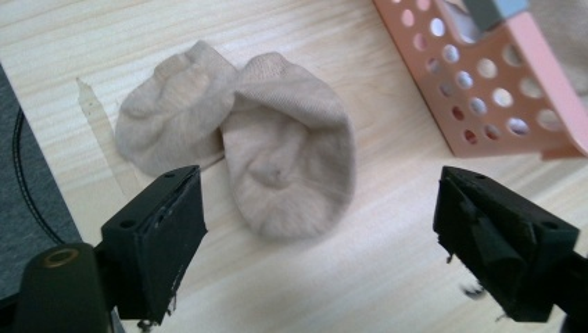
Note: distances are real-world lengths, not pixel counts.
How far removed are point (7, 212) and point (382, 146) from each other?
0.89 m

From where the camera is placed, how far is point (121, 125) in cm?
16.1

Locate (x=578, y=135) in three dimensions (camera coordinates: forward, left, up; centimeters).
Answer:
(10.7, -10.2, 1.1)

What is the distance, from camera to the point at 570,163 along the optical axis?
20.5 centimetres

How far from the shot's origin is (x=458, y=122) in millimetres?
171

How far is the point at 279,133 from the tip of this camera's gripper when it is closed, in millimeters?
55

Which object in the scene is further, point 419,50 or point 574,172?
point 574,172

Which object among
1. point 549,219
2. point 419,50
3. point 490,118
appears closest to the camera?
point 549,219

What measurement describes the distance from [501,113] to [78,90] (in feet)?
0.70

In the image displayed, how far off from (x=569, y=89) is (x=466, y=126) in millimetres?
60

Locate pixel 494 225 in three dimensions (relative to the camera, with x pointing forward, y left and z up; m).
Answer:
(0.075, -0.051, -0.015)

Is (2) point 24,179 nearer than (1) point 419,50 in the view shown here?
No

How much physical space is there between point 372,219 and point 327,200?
35 mm

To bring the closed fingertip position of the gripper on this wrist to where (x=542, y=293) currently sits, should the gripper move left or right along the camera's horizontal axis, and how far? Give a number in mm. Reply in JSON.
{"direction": "right", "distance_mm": 45}

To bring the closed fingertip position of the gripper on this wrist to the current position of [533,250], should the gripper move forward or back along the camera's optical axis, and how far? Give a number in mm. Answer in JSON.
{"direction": "back", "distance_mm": 50}

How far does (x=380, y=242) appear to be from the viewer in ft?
0.59

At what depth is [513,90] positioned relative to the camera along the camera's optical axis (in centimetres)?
13.0

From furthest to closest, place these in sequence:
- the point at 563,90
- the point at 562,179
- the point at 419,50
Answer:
the point at 562,179
the point at 419,50
the point at 563,90

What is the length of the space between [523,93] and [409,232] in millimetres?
95

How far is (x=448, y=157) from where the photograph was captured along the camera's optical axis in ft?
0.63

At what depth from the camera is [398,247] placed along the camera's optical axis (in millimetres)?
181

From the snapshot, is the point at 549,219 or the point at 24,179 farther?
the point at 24,179

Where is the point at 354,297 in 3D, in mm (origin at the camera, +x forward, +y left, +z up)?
(174, -35, -76)

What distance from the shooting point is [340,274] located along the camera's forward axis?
0.17 metres

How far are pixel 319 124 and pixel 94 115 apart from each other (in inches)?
4.71

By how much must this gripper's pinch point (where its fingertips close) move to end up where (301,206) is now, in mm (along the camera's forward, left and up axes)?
(51, 5, -14)

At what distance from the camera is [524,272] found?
65 millimetres
